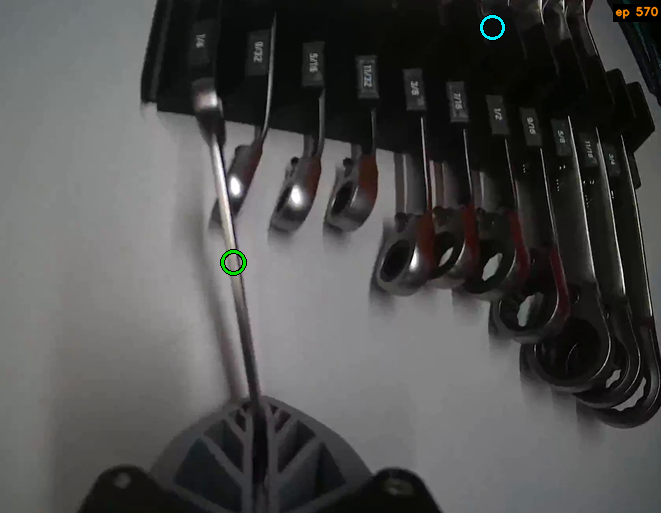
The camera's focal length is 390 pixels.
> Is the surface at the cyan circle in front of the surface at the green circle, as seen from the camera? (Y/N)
N
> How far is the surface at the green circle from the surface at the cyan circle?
14 cm
